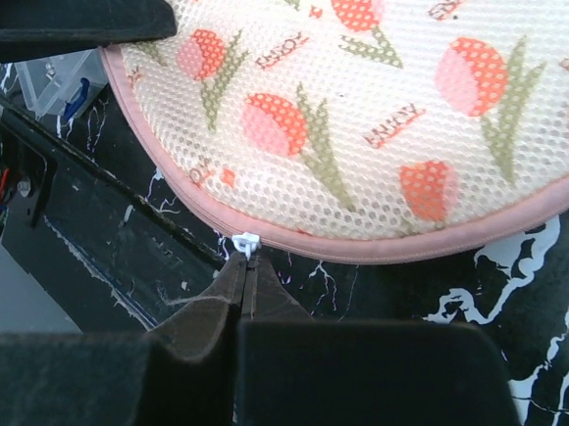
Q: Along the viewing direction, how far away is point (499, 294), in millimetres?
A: Somewhere near 181 millimetres.
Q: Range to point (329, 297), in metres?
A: Roughly 0.223 metres from the viewpoint.
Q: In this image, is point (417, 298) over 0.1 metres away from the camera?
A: Yes
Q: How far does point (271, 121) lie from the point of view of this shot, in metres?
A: Point (271, 121) sits about 0.147 metres away.
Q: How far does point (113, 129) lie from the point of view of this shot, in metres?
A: Point (113, 129) sits about 0.325 metres away.
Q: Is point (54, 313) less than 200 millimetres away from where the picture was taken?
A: No
